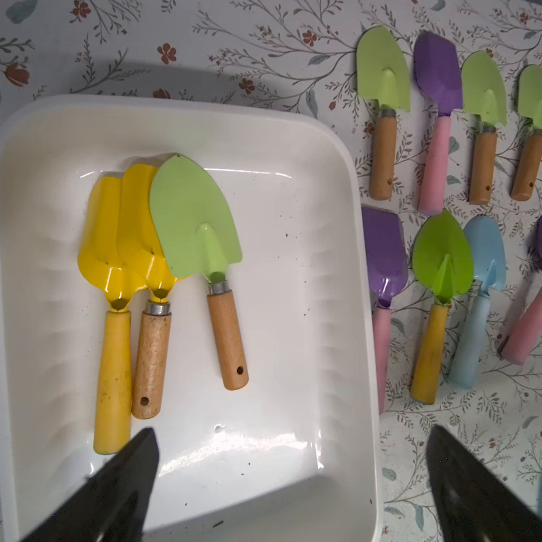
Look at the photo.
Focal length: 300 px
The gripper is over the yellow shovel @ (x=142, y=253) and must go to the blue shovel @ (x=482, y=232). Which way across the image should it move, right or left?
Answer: Right
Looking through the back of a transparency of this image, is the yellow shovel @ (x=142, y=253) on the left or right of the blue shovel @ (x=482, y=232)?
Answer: Right
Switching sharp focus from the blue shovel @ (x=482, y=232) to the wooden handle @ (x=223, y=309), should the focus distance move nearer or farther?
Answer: Nearer
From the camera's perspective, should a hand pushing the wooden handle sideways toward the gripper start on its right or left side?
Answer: Left
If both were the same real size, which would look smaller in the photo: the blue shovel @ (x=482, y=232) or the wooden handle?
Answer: The blue shovel
